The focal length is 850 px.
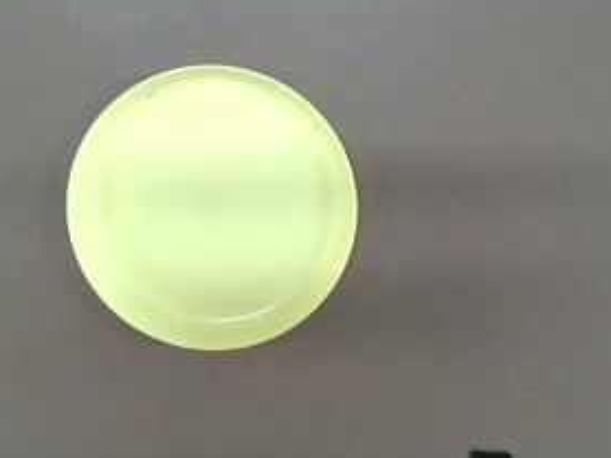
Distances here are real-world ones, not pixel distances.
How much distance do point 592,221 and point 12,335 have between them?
1.299 feet

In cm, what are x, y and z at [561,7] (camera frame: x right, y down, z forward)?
(16.4, -14.2, 53.9)

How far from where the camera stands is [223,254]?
0.563m

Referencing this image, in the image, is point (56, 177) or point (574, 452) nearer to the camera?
point (56, 177)

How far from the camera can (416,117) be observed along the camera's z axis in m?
0.552

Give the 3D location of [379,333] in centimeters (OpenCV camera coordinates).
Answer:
(4.9, 6.9, 58.4)

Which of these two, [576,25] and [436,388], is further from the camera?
[436,388]

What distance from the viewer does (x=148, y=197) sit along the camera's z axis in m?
0.553

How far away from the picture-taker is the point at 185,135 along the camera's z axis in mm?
545

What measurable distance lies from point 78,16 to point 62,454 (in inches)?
11.76

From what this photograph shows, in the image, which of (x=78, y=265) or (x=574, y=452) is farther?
(x=574, y=452)

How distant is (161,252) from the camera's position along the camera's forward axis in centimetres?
56.2

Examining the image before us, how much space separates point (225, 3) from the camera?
0.531m

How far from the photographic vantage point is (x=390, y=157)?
55.7cm

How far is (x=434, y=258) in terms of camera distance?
573 millimetres

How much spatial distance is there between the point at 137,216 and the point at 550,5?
11.78 inches

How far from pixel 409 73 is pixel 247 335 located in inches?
7.90

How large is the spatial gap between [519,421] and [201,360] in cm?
22.2

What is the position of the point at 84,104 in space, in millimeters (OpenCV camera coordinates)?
(-143, -81, 543)

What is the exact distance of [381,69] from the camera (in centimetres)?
54.4

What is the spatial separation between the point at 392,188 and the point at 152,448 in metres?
0.243
